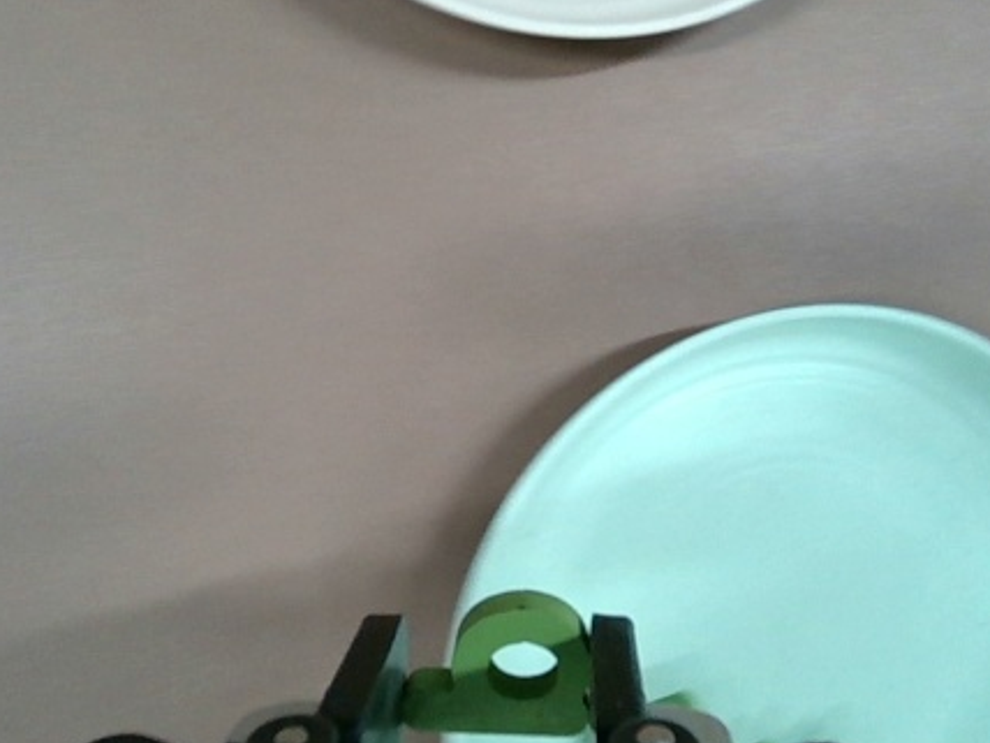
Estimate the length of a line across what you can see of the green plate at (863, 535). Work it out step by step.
Actual span ~ 12.8 cm
Opposite edges: (767, 742), (962, 329)
Span in pixels = sqrt((962 - 767)**2 + (742 - 329)**2) = 457 px
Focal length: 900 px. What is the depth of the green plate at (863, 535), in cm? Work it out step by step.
Depth = focal length * actual span / span in pixels = 900 * 12.8 / 457 = 25.2 cm
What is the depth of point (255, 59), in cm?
22.5
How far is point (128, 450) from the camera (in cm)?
22.6
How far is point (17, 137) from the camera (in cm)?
21.6
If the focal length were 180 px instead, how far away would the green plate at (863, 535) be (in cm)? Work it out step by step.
Depth = focal length * actual span / span in pixels = 180 * 12.8 / 457 = 5.0 cm
